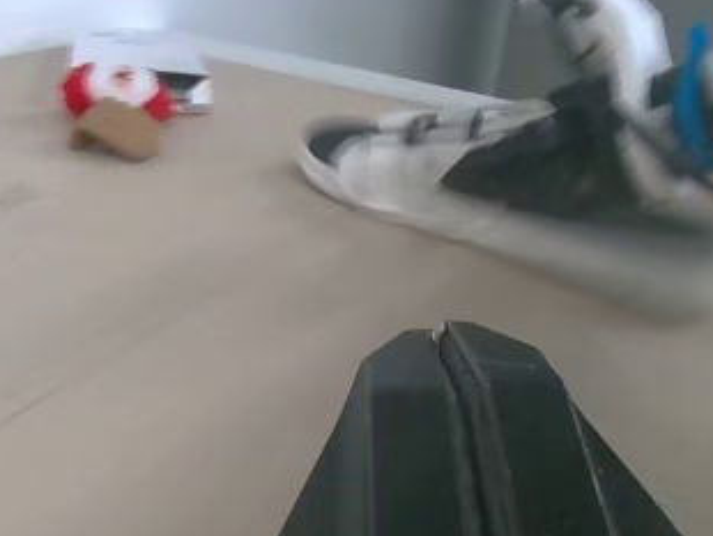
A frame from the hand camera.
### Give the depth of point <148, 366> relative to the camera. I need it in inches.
13.1 in

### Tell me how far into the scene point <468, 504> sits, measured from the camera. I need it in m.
0.064 m

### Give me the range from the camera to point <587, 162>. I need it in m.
0.411 m

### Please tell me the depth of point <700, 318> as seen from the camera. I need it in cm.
41.5 cm

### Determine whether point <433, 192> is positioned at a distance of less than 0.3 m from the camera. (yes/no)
no

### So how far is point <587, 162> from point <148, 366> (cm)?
21.3 cm

